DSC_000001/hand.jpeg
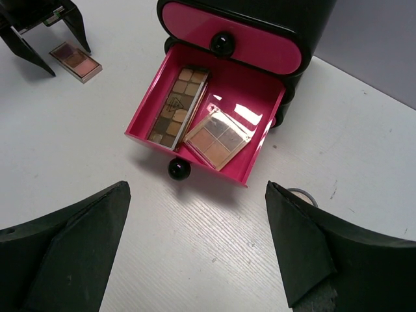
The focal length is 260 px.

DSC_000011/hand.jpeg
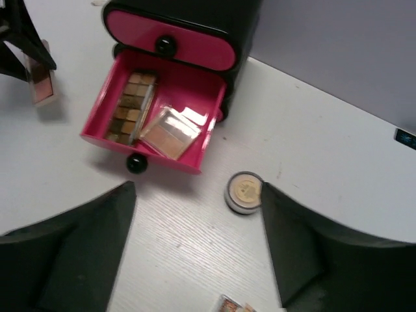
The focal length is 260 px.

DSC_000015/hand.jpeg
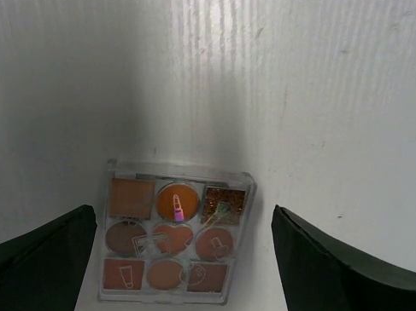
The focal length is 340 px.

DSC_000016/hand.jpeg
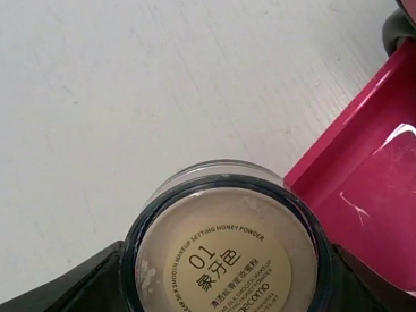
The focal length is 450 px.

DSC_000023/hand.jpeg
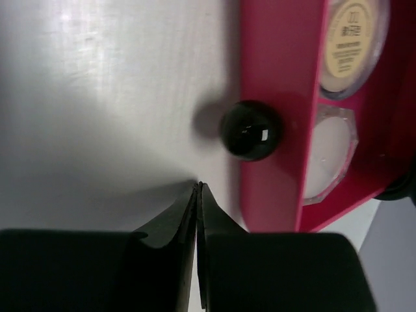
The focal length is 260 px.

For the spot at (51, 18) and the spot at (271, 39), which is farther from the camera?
The spot at (271, 39)
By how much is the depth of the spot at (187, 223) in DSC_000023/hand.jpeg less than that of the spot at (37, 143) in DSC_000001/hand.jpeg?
32.7cm
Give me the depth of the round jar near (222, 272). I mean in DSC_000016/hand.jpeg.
11.9cm
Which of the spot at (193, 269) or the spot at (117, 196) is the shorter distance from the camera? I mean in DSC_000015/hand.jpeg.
The spot at (117, 196)
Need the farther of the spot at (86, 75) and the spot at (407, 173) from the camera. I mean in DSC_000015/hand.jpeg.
The spot at (407, 173)
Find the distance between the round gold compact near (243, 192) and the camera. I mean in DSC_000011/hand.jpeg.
37.9cm
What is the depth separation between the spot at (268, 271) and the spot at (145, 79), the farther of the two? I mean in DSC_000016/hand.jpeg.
14.8cm
